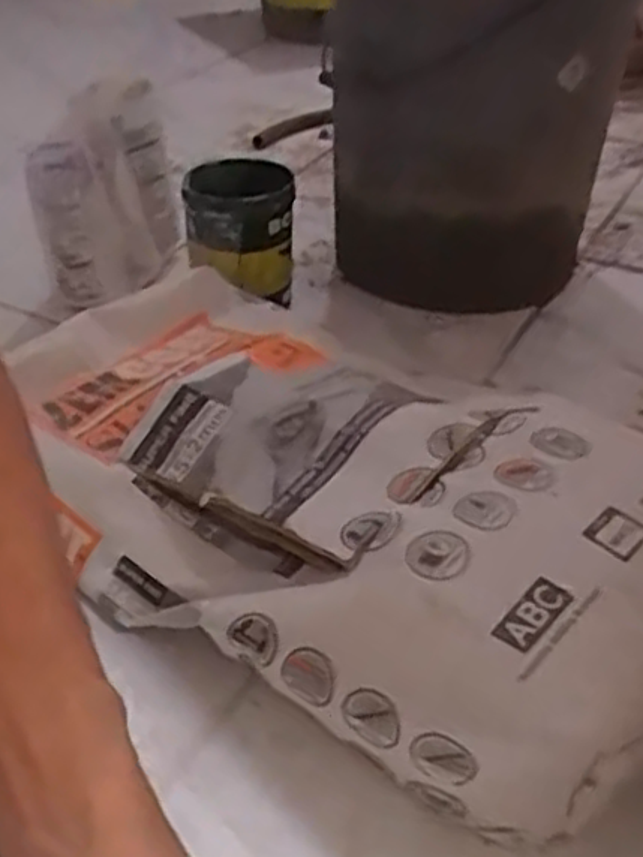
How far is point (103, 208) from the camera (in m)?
0.904
